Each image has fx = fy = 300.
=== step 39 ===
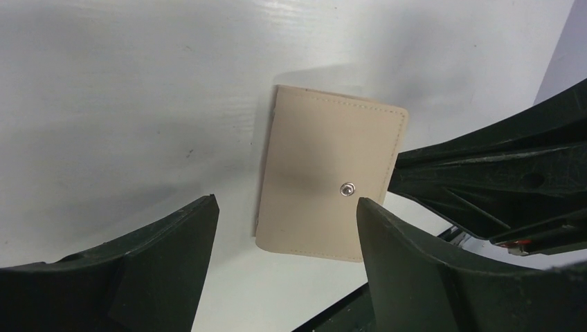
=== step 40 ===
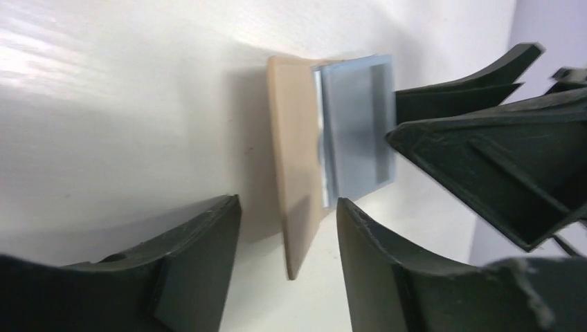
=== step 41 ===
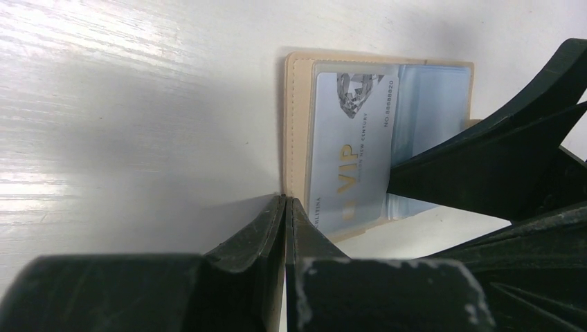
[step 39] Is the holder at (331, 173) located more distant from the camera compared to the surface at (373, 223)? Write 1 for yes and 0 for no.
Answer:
1
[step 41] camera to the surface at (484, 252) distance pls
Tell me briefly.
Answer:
The surface at (484, 252) appears at a camera distance of 10.0cm.
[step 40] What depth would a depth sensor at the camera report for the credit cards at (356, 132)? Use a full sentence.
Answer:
The credit cards at (356, 132) have a depth from the camera of 20.2cm.
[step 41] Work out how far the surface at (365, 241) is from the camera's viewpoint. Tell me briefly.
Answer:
Measured from the camera, the surface at (365, 241) is 19.7cm away.
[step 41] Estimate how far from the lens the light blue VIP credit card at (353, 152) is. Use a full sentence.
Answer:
The light blue VIP credit card at (353, 152) is at a depth of 16.8cm.
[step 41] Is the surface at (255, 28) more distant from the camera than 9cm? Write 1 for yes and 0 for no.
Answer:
1
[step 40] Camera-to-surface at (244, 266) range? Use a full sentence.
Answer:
The surface at (244, 266) has a depth from the camera of 16.5cm.
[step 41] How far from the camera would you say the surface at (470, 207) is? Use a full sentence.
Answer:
The distance between the lens and the surface at (470, 207) is 18.1cm.
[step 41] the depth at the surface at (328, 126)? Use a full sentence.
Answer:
The range from the camera to the surface at (328, 126) is 15.5cm.
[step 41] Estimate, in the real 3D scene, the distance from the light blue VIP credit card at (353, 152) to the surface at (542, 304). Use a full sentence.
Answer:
The estimated distance from the surface at (542, 304) to the light blue VIP credit card at (353, 152) is 10.1cm.
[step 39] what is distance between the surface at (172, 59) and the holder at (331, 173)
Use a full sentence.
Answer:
Between the surface at (172, 59) and the holder at (331, 173), the distance is 10.4cm.
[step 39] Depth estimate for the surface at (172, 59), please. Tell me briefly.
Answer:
The depth of the surface at (172, 59) is 13.4cm.
